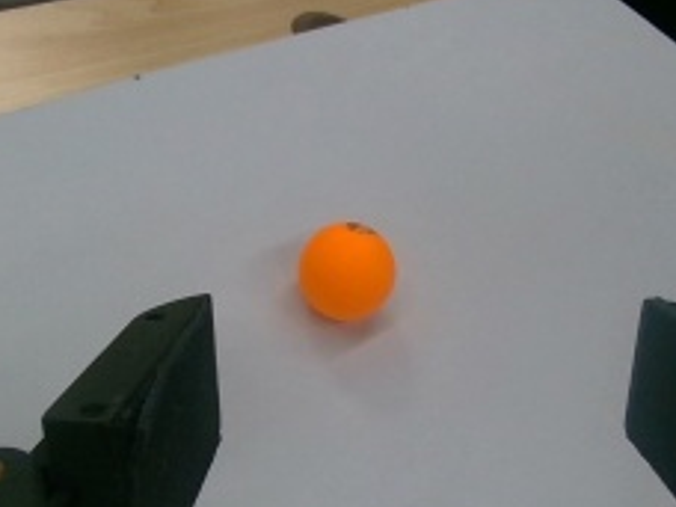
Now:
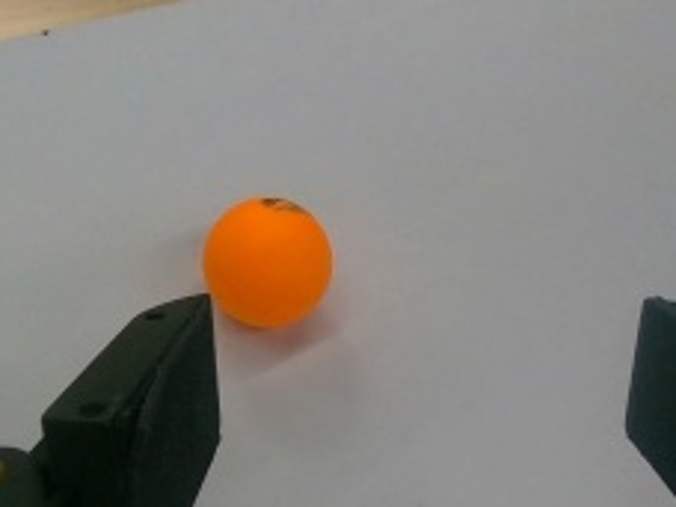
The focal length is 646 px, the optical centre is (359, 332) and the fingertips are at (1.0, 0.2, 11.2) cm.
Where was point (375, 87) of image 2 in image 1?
[407, 124]
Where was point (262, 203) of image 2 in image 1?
[345, 226]
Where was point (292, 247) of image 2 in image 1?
[369, 260]
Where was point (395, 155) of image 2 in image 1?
[428, 182]
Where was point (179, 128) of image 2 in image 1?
[255, 160]
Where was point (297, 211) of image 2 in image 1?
[370, 233]
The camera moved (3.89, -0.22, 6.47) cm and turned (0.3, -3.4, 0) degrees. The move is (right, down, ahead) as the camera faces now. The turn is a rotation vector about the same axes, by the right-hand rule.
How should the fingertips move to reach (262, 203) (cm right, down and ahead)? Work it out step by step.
Same point in image 1: (345, 226)
Lens distortion: small
With the camera's turn undone = (345, 226) rotated by (-0.3, 3.4, 0) degrees = (383, 229)
Disparity in x = 383 - 262 = 121 px
Pixels from centre = 383 - 359 = 24 px
Depth = (focal length * move right - pixels from centre * move ahead) / disparity = (646 * 3.89 - 24 * 6.47) / 121 = (2512.94 - 155.28) / 121 = 2357.66 / 121 = 19.5 cm
Right of the camera = (x - centre x) * depth / focal length = (262 - 359) * 19.5 / 646 = -2.9 cm
Down from the camera = (y - centre y) * depth / focal length = (203 - 332) * 19.5 / 646 = -3.9 cm
Offset = (right, down, depth) - fingertips = (-2.9, -3.9, 19.5) - (1.0, 0.2, 11.2) = (-3.9, -4.1, 8.3) cm
Between the fingers? no
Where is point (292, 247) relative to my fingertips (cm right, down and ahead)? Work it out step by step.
Same point in image 1: (369, 260)
Lens distortion: small
With the camera's turn undone = (369, 260) rotated by (-0.3, 3.4, 0) degrees = (407, 263)
Disparity in x = 407 - 292 = 115 px
Pixels from centre = 407 - 359 = 48 px
Depth = (focal length * move right - pixels from centre * move ahead) / disparity = (646 * 3.89 - 48 * 6.47) / 115 = (2512.94 - 310.56) / 115 = 2202.38 / 115 = 19.2 cm
Right of the camera = (x - centre x) * depth / focal length = (292 - 359) * 19.2 / 646 = -2.0 cm
Down from the camera = (y - centre y) * depth / focal length = (247 - 332) * 19.2 / 646 = -2.5 cm
Offset = (right, down, depth) - fingertips = (-2.0, -2.5, 19.2) - (1.0, 0.2, 11.2) = (-3.0, -2.7, 8.0) cm
Between the fingers? no
